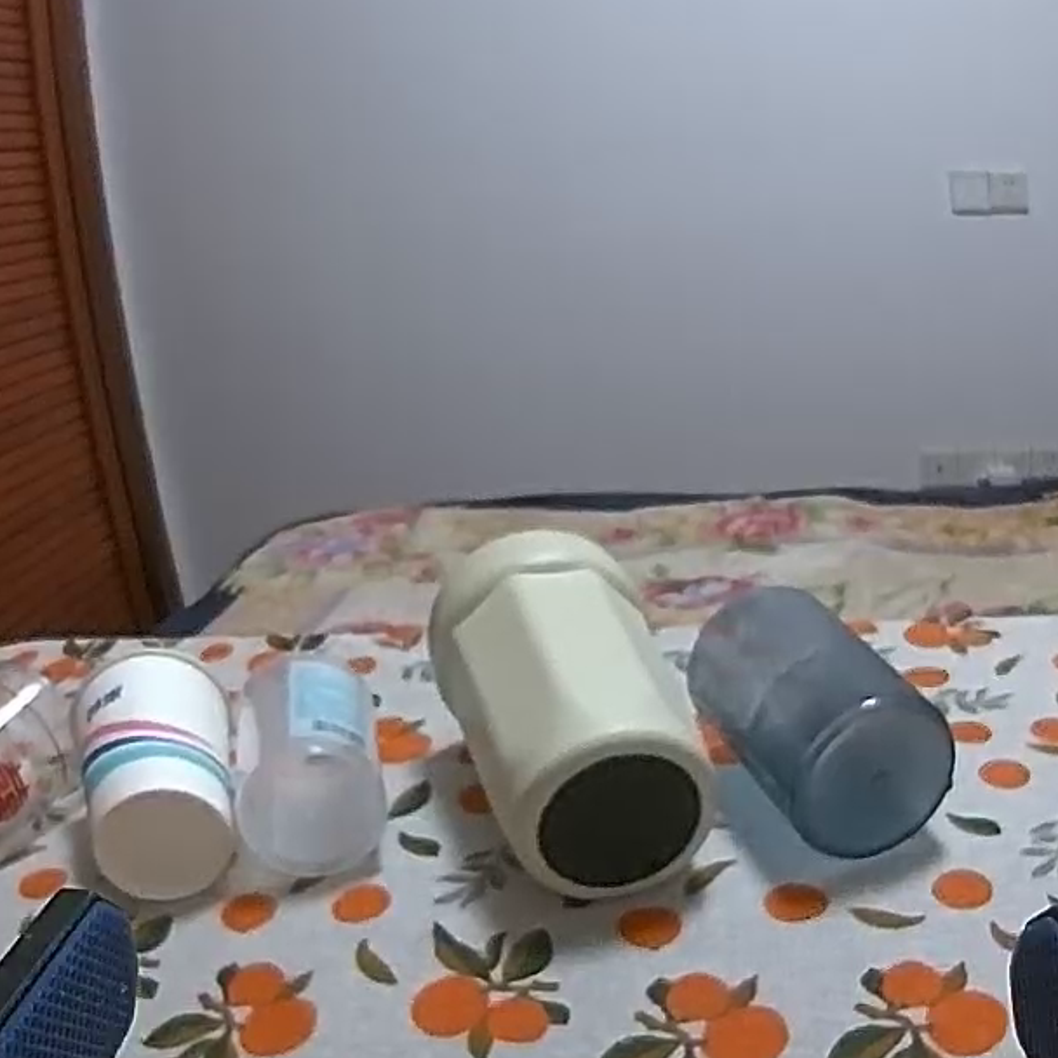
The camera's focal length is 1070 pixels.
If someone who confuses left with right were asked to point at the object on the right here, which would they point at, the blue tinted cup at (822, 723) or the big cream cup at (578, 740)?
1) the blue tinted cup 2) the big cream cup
2
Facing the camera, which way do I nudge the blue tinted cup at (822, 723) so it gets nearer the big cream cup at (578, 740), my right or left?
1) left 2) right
2
